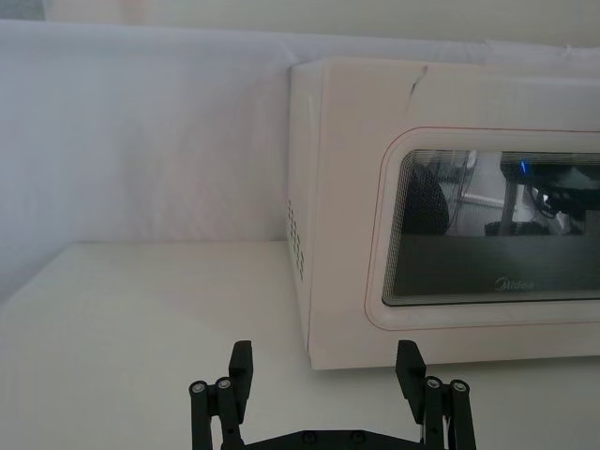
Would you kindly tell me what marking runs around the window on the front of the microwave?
A thin reddish line with rounded corners runs around the window.
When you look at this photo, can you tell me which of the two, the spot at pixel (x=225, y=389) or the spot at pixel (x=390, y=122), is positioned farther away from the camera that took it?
spot at pixel (x=390, y=122)
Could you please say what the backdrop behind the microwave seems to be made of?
It seems to be made of white fabric.
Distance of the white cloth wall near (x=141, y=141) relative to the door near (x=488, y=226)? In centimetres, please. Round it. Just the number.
44
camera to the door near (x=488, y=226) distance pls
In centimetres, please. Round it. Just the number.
28
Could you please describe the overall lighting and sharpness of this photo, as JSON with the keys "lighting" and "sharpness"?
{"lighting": "dim and soft", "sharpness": "slightly soft"}
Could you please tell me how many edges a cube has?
Twelve edges
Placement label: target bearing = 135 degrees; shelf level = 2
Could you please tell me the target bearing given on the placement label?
The target bearing is 135 degrees.
